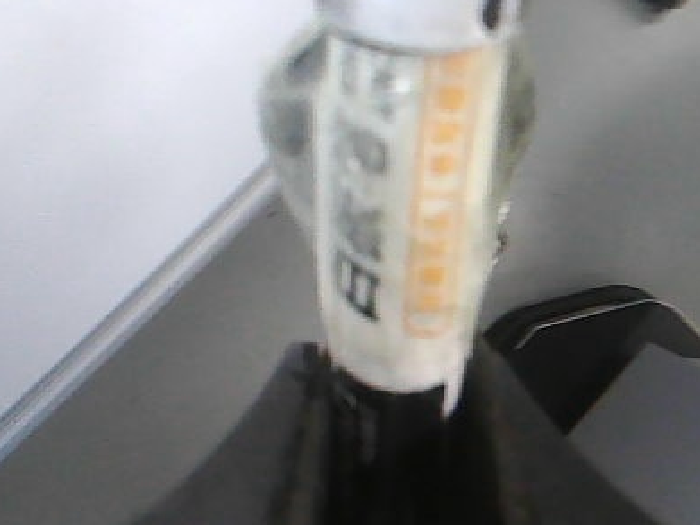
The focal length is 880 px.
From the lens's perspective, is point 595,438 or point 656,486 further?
point 595,438

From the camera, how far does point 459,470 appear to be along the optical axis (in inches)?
4.16

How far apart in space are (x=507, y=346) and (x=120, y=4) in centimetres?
75.9

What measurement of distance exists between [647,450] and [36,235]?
1.998 ft

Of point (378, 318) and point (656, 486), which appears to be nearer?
point (378, 318)

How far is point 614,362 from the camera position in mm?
912

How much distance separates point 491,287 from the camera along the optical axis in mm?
1035

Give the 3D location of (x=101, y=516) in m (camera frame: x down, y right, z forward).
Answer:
(0.259, -0.253, 0.935)

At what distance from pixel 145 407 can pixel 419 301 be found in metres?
0.904

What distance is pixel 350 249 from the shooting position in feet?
0.290

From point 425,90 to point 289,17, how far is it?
23.6 cm

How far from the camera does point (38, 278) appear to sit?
0.957 ft

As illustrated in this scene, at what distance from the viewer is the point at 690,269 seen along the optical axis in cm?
107.7

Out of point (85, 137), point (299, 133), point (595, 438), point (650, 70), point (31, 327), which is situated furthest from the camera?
point (650, 70)

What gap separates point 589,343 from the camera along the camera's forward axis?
92.3 centimetres

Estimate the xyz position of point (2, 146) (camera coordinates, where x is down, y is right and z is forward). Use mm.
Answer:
(-33, -97, 251)

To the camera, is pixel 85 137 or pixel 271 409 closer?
pixel 271 409

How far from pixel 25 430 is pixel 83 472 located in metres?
0.642

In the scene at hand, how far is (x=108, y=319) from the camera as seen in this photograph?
327 millimetres

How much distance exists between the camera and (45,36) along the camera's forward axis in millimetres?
240

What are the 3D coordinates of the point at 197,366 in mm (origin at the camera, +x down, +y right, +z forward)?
(111, -164, 968)

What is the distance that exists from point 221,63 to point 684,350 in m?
0.779

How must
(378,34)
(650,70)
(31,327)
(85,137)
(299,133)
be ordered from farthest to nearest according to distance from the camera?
(650,70), (31,327), (85,137), (299,133), (378,34)
